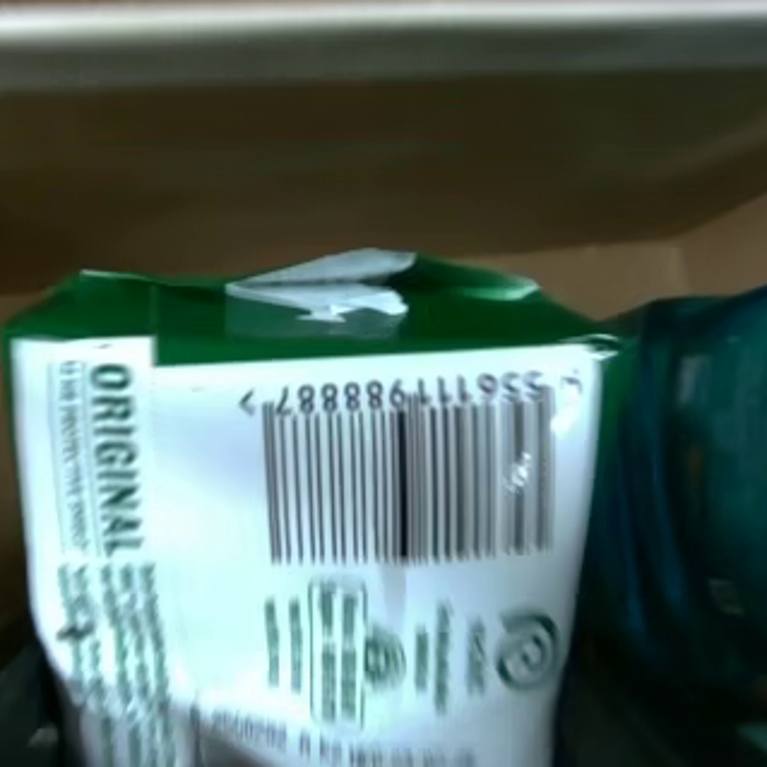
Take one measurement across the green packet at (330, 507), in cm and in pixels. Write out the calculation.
Actual span ≈ 5.0 cm
Edge pixels: (25, 507), (587, 507)
Apparent span = 587 − 25 = 562 px
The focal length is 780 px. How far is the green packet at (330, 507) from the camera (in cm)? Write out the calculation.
Distance from the camera = focal length × actual span / apparent span = 780 × 5.0 / 562 = 6.9 cm
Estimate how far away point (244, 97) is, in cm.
10.0
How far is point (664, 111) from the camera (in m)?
0.119
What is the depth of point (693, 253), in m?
0.187
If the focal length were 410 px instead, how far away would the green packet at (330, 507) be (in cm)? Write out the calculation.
Distance from the camera = focal length × actual span / apparent span = 410 × 5.0 / 562 = 3.6 cm
